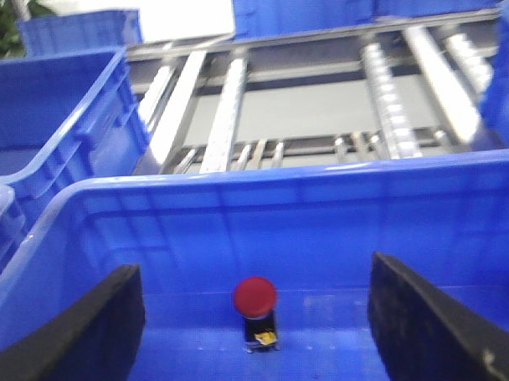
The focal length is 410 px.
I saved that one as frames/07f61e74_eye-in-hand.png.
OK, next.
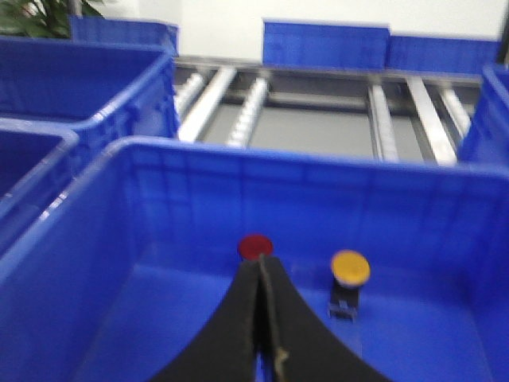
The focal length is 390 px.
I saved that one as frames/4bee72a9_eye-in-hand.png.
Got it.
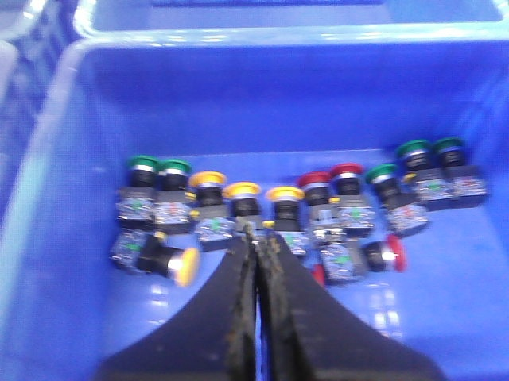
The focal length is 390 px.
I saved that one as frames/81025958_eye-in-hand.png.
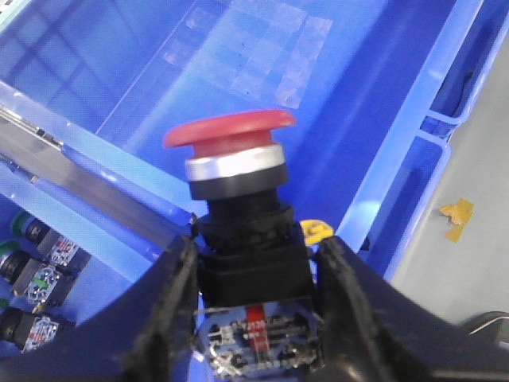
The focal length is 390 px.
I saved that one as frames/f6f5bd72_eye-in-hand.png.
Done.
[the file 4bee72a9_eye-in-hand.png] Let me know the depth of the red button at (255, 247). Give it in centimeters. approx. 41 centimeters
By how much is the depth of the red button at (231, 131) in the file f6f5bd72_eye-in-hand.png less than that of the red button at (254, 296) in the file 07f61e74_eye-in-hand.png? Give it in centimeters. 24 centimeters
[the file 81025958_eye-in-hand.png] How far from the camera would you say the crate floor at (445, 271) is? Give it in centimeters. approx. 40 centimeters
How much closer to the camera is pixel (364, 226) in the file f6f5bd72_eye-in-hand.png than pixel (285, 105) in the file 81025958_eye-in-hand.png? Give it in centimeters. 19 centimeters
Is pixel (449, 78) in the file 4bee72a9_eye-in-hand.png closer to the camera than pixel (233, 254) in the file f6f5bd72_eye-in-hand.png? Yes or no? no
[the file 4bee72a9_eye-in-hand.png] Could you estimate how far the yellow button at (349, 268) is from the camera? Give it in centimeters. approx. 38 centimeters
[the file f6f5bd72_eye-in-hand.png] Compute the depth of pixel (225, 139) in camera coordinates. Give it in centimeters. approx. 11 centimeters
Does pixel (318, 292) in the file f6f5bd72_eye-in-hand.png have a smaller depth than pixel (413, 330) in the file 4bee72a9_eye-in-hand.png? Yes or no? yes
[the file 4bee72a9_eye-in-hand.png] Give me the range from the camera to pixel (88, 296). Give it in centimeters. approx. 38 centimeters
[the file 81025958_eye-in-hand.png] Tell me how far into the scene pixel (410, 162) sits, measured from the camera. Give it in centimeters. approx. 45 centimeters
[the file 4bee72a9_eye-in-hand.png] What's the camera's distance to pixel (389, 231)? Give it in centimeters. approx. 43 centimeters
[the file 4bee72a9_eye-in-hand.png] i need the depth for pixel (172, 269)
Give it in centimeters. approx. 47 centimeters
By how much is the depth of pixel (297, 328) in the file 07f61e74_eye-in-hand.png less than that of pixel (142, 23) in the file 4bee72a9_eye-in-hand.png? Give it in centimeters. 114 centimeters
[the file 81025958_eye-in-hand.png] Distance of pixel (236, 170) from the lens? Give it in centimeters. approx. 45 centimeters
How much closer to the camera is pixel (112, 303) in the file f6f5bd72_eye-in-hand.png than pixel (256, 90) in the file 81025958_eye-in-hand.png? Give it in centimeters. 31 centimeters
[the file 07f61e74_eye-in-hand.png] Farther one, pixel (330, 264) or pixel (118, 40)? pixel (118, 40)
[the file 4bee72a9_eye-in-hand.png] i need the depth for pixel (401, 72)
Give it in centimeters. approx. 95 centimeters
